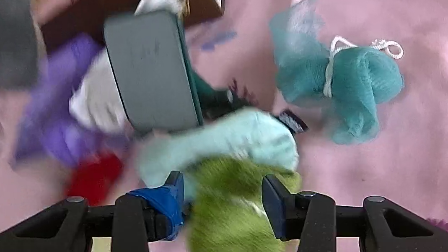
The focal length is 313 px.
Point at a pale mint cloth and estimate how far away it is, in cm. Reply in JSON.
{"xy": [225, 144], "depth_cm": 17.7}
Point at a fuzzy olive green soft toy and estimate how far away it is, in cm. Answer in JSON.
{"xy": [234, 220], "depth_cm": 17.2}
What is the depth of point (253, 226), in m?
0.173
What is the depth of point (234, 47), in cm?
30.3
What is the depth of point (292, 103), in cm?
23.3
